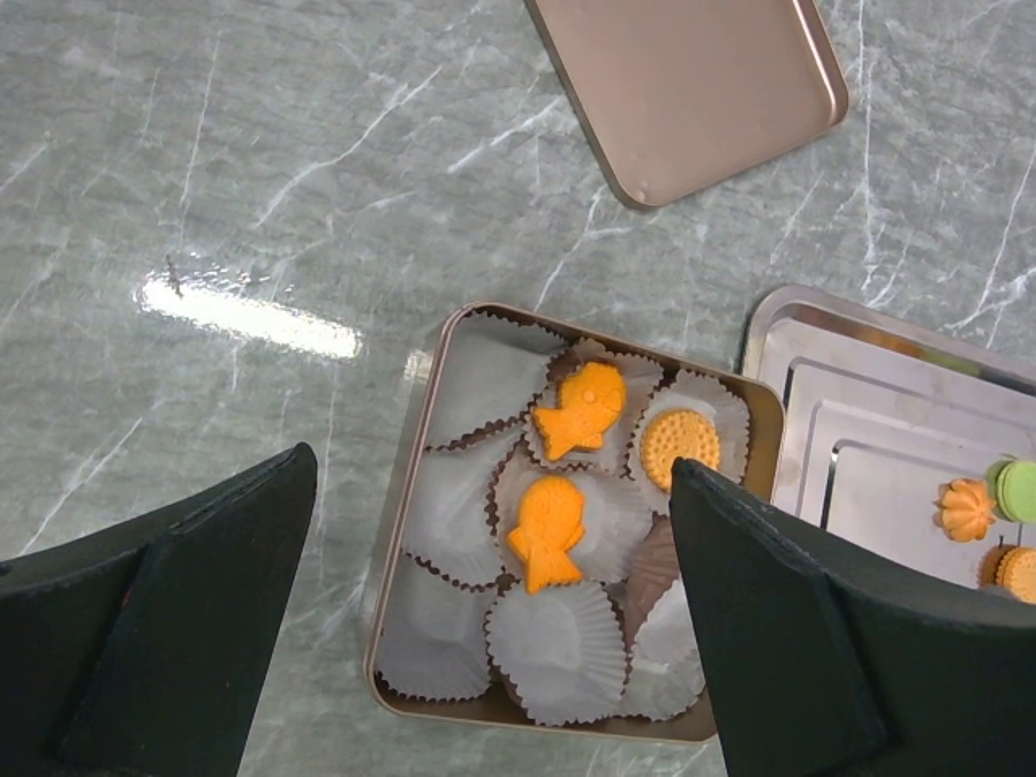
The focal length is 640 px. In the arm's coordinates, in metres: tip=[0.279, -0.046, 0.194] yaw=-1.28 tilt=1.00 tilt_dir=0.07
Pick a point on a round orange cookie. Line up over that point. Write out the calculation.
Round orange cookie: pixel (682, 433)
Spot straight below the gripper: (391, 455)
Gap right in the image ≈ 0.160 m
Gap up in the image ≈ 0.014 m
Image right, in the arm's axes = (cos(yaw), sin(yaw)) = (cos(-1.28), sin(-1.28)) = (0.287, -0.958)
Image up, in the arm's axes = (-sin(yaw), cos(yaw)) = (0.958, 0.287)
Move = gap right · image right + gap up · image up = 0.160 · (0.287, -0.958) + 0.014 · (0.958, 0.287) = (0.059, -0.149) m
New position = tip + move = (0.279, -0.046) + (0.059, -0.149) = (0.338, -0.195) m
Distance to move = √(0.059² + (-0.149)²) = 0.160 m
Lined up before moving (within 0.02 m)? 0.160 ≥ 0.02, so no
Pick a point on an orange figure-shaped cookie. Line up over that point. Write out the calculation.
Orange figure-shaped cookie: pixel (547, 533)
Spot straight below the gripper: (391, 455)
Gap right in the image ≈ 0.076 m
Gap up in the image ≈ -0.038 m
Image right, in the arm's axes = (cos(yaw), sin(yaw)) = (cos(-1.28), sin(-1.28)) = (0.287, -0.958)
Image up, in the arm's axes = (-sin(yaw), cos(yaw)) = (0.958, 0.287)
Move = gap right · image right + gap up · image up = 0.076 · (0.287, -0.958) + (-0.038) · (0.958, 0.287) = (-0.015, -0.084) m
New position = tip + move = (0.279, -0.046) + (-0.015, -0.084) = (0.264, -0.130) m
Distance to move = √((-0.015)² + (-0.084)²) = 0.085 m
Lined up before moving (within 0.02 m)? 0.085 ≥ 0.02, so no
